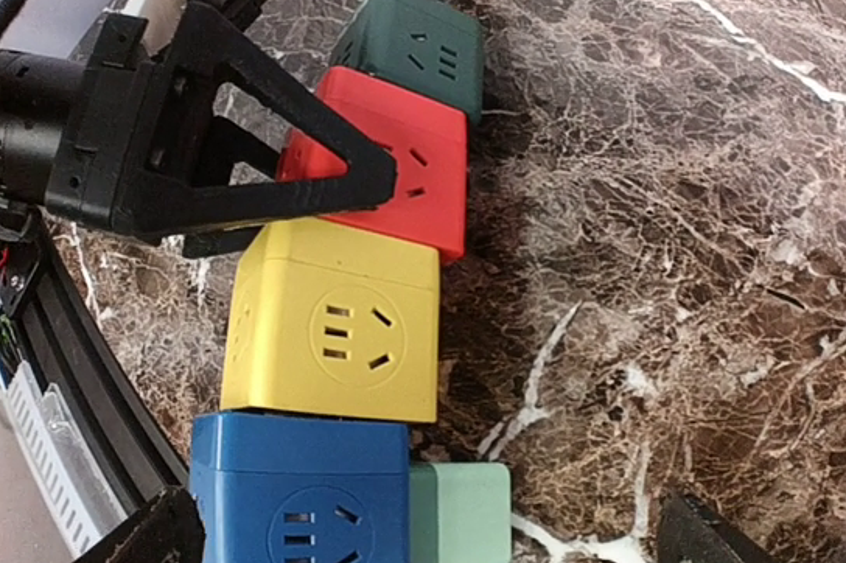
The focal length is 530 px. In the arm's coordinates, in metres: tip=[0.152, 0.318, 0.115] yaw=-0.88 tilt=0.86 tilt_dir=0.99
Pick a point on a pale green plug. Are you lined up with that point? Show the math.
Pale green plug: at (457, 518)
Going straight down, the gripper lands at: (533, 491)
Gap right in the image ~ -0.020 m
Gap up in the image ~ -0.007 m
Image right, in the arm's axes = (cos(yaw), sin(yaw)) = (cos(-0.88), sin(-0.88)) = (0.637, -0.771)
Image up, in the arm's axes = (-sin(yaw), cos(yaw)) = (0.771, 0.637)
Move = gap right * image right + gap up * image up = -0.020 * (0.637, -0.771) + (-0.007) * (0.771, 0.637) = (-0.018, 0.011) m
New position = tip + move = (0.152, 0.318) + (-0.018, 0.011) = (0.134, 0.329) m
Length of the move = sqrt((-0.018)**2 + 0.011**2) = 0.021 m
Lined up (within 0.02 m)? 0.021 >= 0.02, so no
